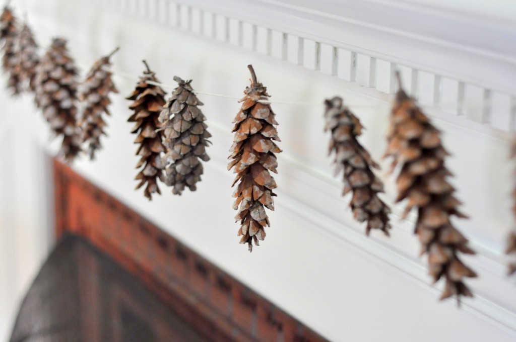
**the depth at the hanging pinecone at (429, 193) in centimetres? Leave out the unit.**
57.0

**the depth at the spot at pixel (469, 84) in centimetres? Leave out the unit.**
63.4

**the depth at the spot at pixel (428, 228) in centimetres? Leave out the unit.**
57.3

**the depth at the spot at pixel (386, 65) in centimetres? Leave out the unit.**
70.6

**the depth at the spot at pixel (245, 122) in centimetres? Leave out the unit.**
68.2

